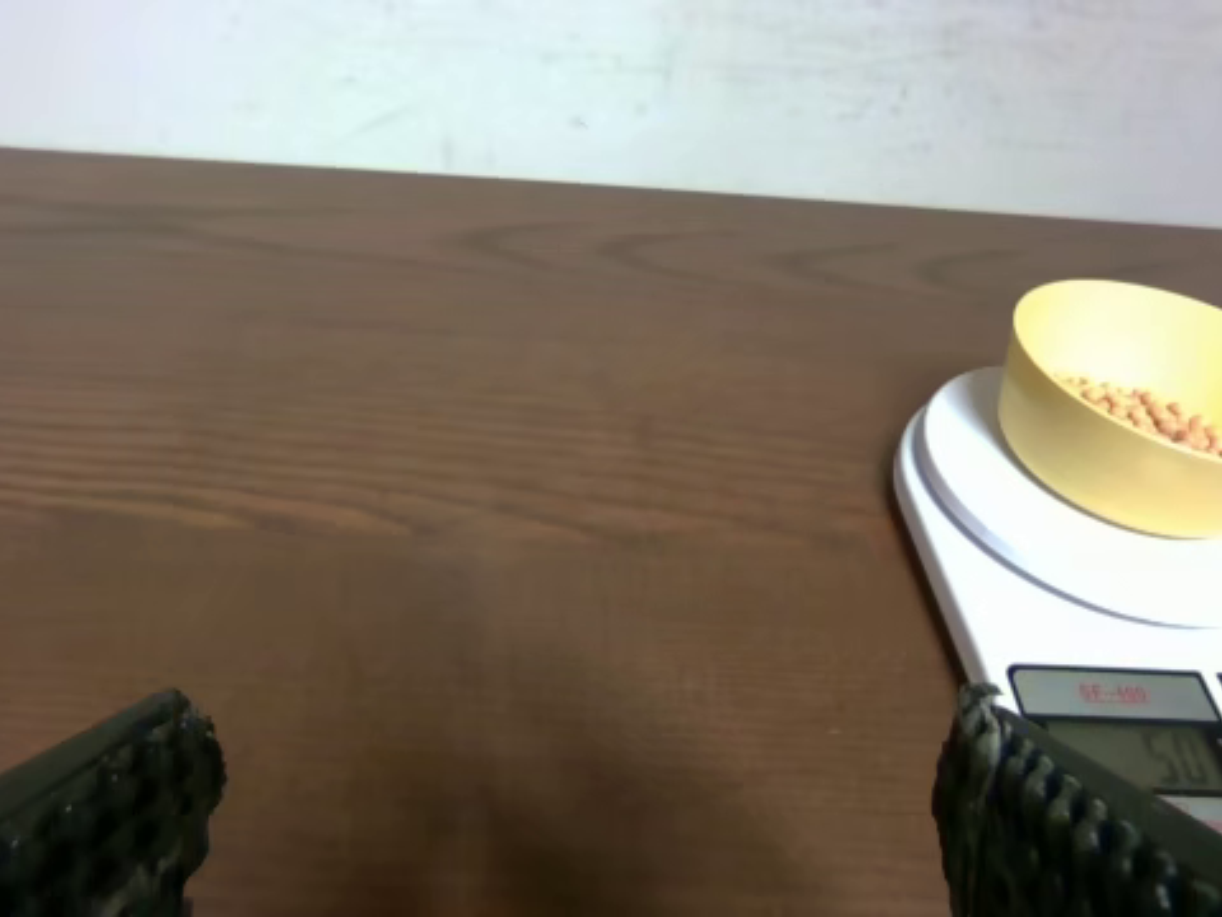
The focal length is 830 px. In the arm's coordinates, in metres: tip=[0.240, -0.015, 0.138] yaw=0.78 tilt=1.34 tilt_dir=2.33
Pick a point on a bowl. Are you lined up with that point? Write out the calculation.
Bowl: pixel (1179, 408)
Where the gripper would land if it went straight down: below the image
Offset right in the image ≈ 0.255 m
Offset up in the image ≈ 0.226 m
Image right, in the arm's axes = (cos(yaw), sin(yaw)) = (cos(0.78), sin(0.78)) = (0.711, 0.703)
Image up, in the arm's axes = (-sin(yaw), cos(yaw)) = (-0.703, 0.711)
Move = offset right × image right + offset up × image up = 0.255 × (0.711, 0.703) + 0.226 × (-0.703, 0.711) = (0.022, 0.340) m
New position = tip + move = (0.240, -0.015) + (0.022, 0.340) = (0.262, 0.325) m
Distance to move = √(0.022² + 0.340²) = 0.341 m
Lined up (within 0.02 m)? 0.341 ≥ 0.02, so no
